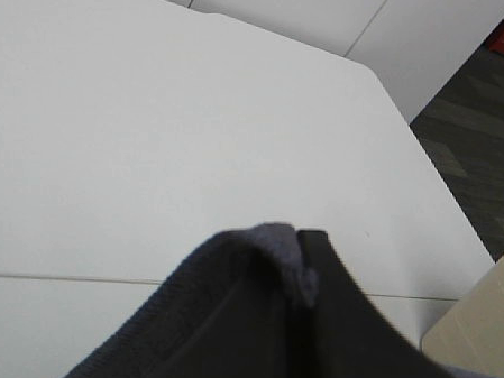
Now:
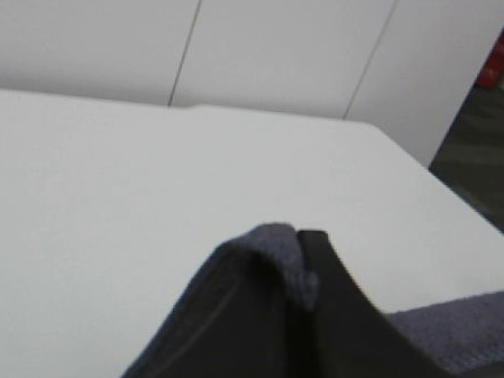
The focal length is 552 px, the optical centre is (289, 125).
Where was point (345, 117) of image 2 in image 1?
[346, 55]
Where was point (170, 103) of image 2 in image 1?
[189, 5]
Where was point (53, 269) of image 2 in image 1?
[67, 125]
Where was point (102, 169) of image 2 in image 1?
[120, 52]
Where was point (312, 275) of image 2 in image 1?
on the gripper
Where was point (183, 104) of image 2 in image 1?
[201, 9]
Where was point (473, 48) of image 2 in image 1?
[483, 19]
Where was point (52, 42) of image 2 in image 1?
out of view
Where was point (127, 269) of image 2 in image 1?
[126, 139]
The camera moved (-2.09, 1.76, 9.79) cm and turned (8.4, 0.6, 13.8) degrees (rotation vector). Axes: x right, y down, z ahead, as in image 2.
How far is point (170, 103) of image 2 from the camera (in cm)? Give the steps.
In image 1: (189, 5)
Lens distortion: small
Corrected for the turn = (189, 5) rotated by (-8.4, -0.6, -13.8) degrees = (169, 114)
Parallax in y = 114 - 103 = 11 px
Pixels from centre = 114 - 125 = -11 px
Depth = (focal length * move down - pixels from centre * move ahead) / parallax = (552 * 1.76 - (-11) * 9.79) / 11 = (971.52 - (-107.69)) / 11 = 1079.21 / 11 = 98.1 cm
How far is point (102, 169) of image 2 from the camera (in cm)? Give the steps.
In image 1: (120, 52)
Lens distortion: small
Corrected for the turn = (120, 52) rotated by (-8.4, -0.6, -13.8) degrees = (111, 175)
Parallax in x = 111 - 102 = 9 px, too small to triangulate
Depth by eye: about 67.9 cm
